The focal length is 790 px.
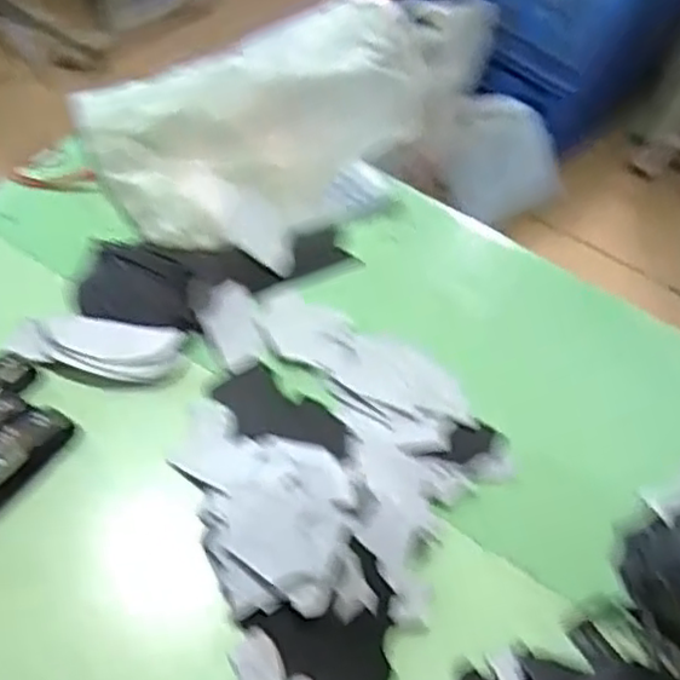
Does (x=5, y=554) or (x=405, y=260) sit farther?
(x=405, y=260)

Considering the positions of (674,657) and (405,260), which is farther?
(405,260)

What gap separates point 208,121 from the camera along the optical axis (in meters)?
1.142

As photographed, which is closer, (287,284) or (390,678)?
(390,678)

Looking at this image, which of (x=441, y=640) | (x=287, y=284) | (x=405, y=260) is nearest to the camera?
(x=441, y=640)

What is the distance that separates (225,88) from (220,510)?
59.8 centimetres

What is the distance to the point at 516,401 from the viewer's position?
1466mm

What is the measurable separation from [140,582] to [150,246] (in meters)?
0.489

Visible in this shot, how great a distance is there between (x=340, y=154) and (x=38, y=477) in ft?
1.950

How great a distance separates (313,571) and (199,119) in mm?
657

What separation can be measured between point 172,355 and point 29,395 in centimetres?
18.2

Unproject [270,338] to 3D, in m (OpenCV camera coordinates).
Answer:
(-0.096, 0.002, 1.057)

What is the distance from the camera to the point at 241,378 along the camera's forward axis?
3.297 feet

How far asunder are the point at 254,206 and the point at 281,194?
45mm

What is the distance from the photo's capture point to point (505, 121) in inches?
95.51

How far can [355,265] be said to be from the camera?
4.021 feet

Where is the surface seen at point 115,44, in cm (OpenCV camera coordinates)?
(-67.0, -84.0, 243.6)

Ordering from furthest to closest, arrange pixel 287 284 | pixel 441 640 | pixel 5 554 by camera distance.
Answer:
pixel 287 284 > pixel 441 640 > pixel 5 554

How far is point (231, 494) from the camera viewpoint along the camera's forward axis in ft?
2.806

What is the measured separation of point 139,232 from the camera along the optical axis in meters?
1.104

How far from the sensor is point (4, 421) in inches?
30.93

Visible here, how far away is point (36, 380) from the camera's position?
88.4cm

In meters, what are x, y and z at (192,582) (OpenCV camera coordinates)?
(-0.153, 0.253, 0.786)
